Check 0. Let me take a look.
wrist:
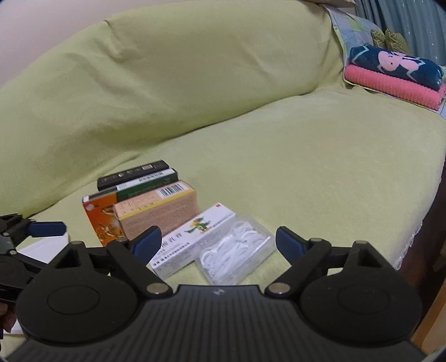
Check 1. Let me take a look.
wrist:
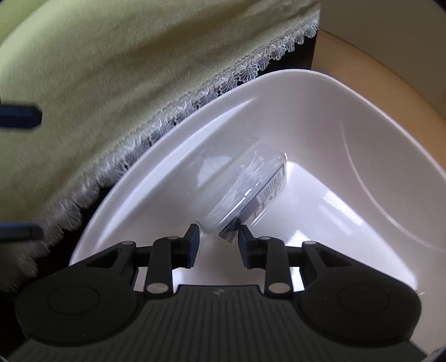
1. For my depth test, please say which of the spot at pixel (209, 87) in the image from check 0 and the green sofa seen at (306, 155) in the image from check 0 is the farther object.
The spot at pixel (209, 87) in the image from check 0.
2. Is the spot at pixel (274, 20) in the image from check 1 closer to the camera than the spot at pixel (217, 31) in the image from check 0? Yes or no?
Yes.
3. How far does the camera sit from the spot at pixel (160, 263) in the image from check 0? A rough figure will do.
9 inches.
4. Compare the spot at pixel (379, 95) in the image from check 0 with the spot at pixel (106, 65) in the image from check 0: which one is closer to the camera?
The spot at pixel (106, 65) in the image from check 0.
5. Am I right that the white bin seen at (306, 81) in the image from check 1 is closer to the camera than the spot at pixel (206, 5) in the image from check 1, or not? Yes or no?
Yes.
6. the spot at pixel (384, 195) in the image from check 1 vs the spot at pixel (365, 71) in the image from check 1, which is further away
The spot at pixel (365, 71) in the image from check 1.
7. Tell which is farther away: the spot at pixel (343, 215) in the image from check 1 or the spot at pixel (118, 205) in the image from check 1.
The spot at pixel (343, 215) in the image from check 1.
